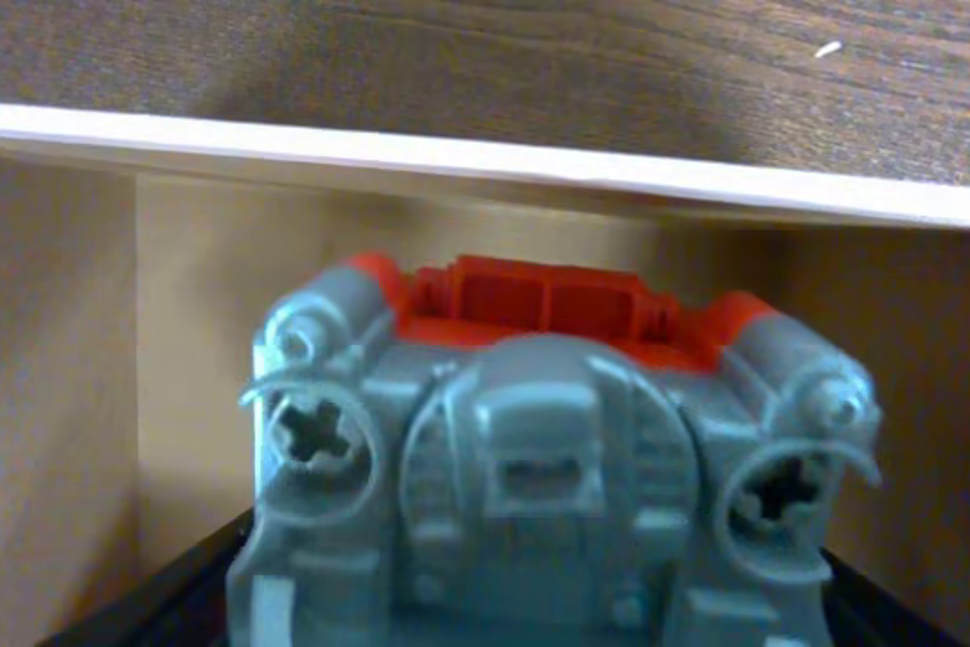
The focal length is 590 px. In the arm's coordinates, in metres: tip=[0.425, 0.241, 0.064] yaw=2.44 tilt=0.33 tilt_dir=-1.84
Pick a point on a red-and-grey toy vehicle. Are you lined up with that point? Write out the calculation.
Red-and-grey toy vehicle: at (559, 448)
Going straight down, the gripper lands at: (487, 535)
Gap right in the picture ≈ 0.011 m
Gap up in the picture ≈ 0.024 m
Picture right, in the arm's axes = (cos(yaw), sin(yaw)) = (cos(2.44), sin(2.44)) = (-0.764, 0.645)
Picture up, in the arm's axes = (-sin(yaw), cos(yaw)) = (-0.645, -0.764)
Move = gap right × picture right + gap up × picture up = 0.011 × (-0.764, 0.645) + 0.024 × (-0.645, -0.764) = (-0.024, -0.011) m
Target = tip + move = (0.425, 0.241) + (-0.024, -0.011) = (0.401, 0.230) m
Length of the move = √((-0.024)² + (-0.011)²) = 0.026 m
Lined up (within 0.02 m)? 0.026 ≥ 0.02, so no
